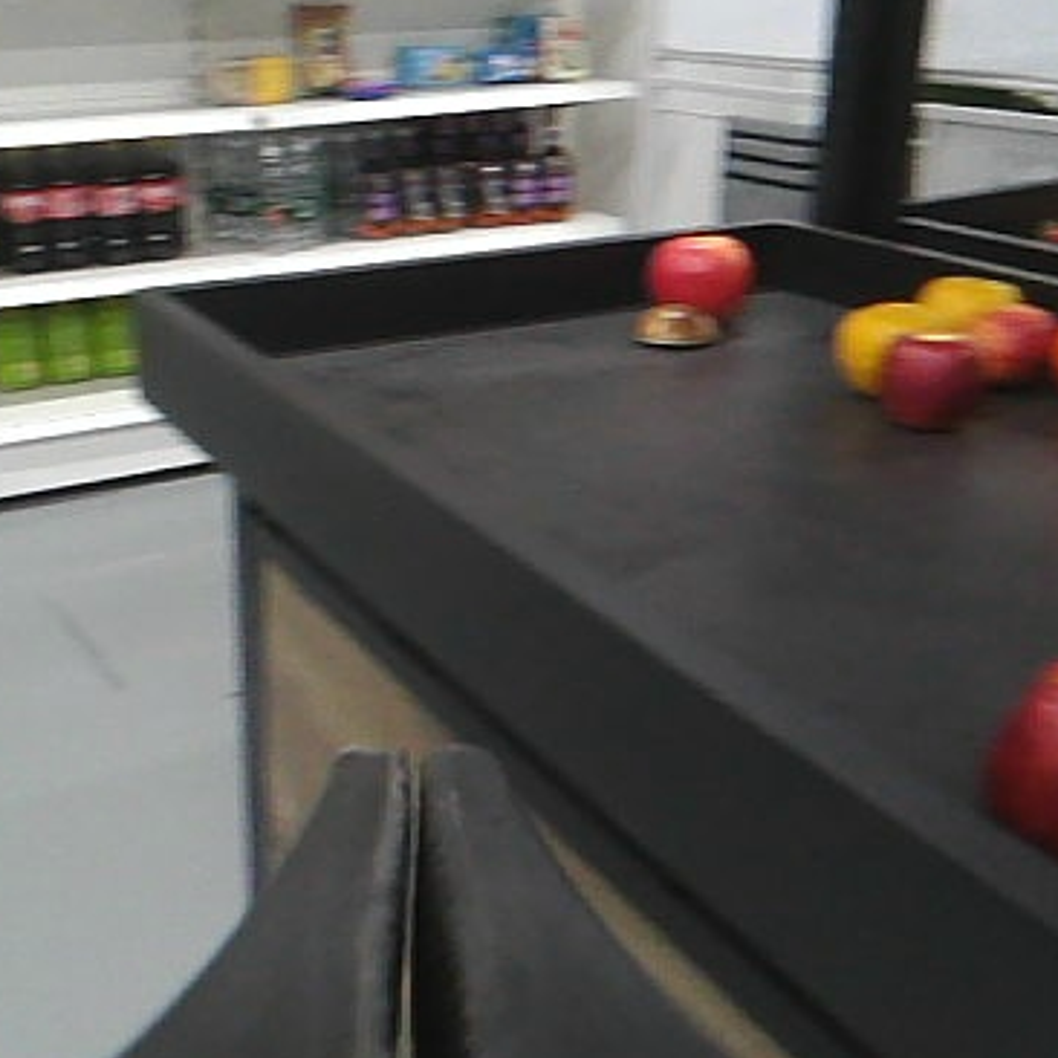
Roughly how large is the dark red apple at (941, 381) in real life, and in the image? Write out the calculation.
Real size ≈ 7.5 cm
Edge pixels: (880, 381), (984, 381)
Size in the image = 984 - 880 = 104 px
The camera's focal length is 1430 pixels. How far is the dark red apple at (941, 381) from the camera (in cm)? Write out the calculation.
Distance from the camera = focal length · real size / size in the image = 1430 · 7.5 / 104 = 103.1 cm
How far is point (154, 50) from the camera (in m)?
3.084
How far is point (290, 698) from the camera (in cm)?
124.4
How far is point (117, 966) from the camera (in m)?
1.565
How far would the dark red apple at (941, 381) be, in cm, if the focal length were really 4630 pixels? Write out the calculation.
Distance from the camera = focal length · real size / size in the image = 4630 · 7.5 / 104 = 333.9 cm
